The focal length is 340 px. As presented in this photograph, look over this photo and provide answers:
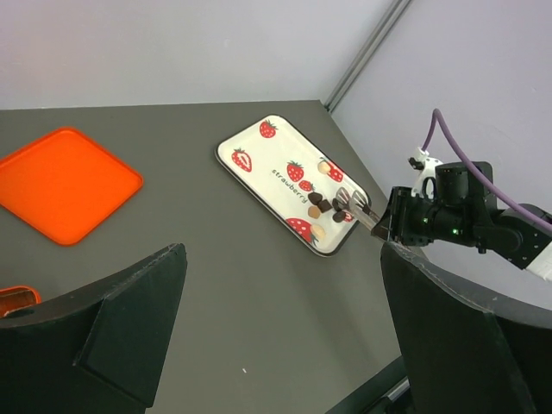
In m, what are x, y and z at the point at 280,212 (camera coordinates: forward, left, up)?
(0.734, -0.001, -0.011)

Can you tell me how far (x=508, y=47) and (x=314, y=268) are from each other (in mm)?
595

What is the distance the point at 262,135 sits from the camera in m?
0.841

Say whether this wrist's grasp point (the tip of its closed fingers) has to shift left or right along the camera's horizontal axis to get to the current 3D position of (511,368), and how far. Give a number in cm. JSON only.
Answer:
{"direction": "right", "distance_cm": 4.3}

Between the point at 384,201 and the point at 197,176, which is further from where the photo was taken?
the point at 384,201

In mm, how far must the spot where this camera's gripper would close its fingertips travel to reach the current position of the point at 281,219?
569

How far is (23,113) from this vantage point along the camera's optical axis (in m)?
0.610

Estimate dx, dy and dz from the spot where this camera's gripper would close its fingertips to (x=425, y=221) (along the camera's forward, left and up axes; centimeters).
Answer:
(38.1, -22.8, -0.2)

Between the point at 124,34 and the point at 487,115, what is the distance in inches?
29.44

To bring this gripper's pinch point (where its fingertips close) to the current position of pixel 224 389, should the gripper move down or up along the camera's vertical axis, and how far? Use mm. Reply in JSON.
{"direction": "down", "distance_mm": 256}

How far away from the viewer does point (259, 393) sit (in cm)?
52.2

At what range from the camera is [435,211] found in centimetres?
52.0

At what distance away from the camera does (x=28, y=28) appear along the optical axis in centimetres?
51.3

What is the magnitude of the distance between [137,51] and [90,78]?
103mm

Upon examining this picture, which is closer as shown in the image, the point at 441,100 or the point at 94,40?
the point at 94,40

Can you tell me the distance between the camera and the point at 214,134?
78.0 cm

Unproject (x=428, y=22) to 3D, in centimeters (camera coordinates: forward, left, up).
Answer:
(79.0, -35.0, 43.8)

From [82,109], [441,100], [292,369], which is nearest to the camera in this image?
[292,369]

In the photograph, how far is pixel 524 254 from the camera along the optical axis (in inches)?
16.39

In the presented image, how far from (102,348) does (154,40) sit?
672mm

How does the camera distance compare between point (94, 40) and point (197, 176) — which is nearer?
point (94, 40)

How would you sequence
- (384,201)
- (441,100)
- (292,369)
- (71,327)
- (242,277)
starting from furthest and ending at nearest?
(384,201), (441,100), (242,277), (292,369), (71,327)

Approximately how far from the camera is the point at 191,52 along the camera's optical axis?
68.6 cm

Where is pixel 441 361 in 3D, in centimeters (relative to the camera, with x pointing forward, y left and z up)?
(9.2, -4.5, -4.3)

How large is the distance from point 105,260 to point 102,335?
1.682ft

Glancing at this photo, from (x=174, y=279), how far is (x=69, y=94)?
664mm

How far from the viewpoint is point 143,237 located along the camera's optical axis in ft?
1.904
